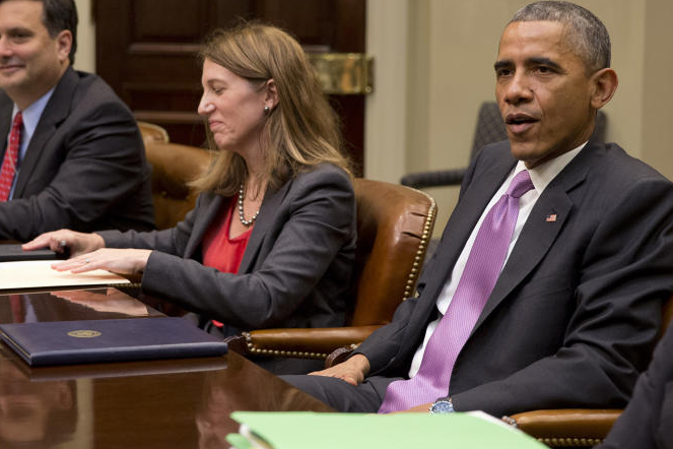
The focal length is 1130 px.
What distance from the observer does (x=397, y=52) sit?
5551mm

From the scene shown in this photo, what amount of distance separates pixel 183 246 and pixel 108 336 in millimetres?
1132

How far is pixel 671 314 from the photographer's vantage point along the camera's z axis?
1.92 metres

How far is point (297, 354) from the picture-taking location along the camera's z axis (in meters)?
2.37

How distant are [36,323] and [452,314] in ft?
2.54

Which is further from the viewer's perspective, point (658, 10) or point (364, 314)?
point (658, 10)

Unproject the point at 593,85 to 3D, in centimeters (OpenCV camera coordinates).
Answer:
(48, -26, 212)

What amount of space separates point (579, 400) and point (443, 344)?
0.36m

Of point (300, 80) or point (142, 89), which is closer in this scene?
point (300, 80)

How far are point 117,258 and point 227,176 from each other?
0.41 metres

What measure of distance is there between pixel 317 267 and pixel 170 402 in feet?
3.16

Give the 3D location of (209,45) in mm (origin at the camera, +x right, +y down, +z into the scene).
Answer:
(-302, -427, 2708)

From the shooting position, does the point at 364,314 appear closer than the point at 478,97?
Yes

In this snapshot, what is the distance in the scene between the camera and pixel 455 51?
5207 mm

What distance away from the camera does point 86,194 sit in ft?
10.7

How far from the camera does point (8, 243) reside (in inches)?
119

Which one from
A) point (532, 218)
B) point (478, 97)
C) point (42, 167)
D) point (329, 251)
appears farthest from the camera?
point (478, 97)

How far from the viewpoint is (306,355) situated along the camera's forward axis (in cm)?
238

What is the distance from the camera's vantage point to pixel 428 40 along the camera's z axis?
557cm

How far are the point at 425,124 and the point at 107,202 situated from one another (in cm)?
258

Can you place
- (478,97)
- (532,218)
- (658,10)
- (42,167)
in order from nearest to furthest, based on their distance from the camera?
(532,218), (42,167), (658,10), (478,97)

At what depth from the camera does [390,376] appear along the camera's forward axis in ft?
7.46

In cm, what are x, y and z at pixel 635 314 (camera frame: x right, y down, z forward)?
(49, 15, 187)
